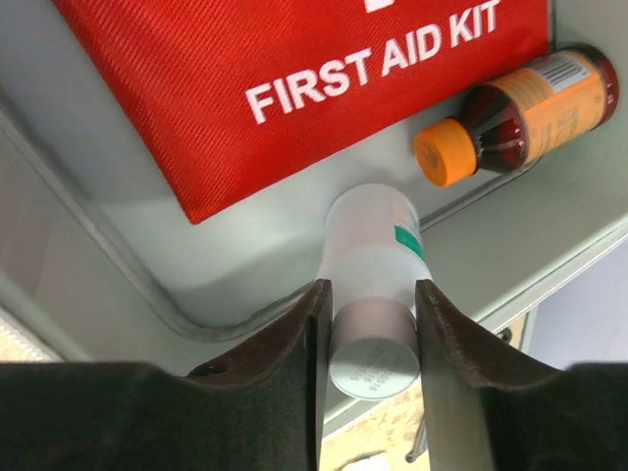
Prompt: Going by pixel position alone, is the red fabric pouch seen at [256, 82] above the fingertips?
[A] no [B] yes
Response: B

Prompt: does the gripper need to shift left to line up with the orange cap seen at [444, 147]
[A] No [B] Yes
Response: A

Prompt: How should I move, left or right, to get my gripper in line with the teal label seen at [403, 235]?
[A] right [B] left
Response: A

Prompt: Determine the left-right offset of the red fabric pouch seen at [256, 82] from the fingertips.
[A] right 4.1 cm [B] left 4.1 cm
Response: B

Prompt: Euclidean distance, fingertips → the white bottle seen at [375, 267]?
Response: 0.7 cm

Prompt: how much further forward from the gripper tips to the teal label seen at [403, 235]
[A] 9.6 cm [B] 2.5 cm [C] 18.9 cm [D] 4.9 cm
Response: B

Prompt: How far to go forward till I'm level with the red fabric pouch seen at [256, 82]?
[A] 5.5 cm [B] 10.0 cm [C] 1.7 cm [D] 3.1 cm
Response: A

